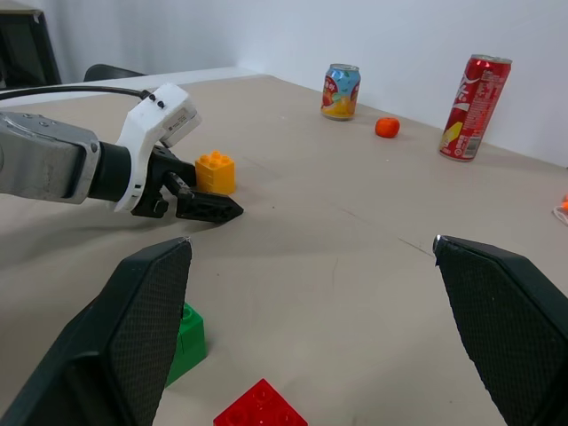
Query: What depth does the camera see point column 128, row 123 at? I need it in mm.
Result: 287 mm.
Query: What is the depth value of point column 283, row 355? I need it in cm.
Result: 22 cm.
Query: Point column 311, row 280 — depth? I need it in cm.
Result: 28 cm.
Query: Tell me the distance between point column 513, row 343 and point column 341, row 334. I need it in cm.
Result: 18 cm.
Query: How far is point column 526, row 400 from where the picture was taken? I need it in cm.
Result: 6 cm.
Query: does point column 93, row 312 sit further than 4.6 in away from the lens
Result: Nope.
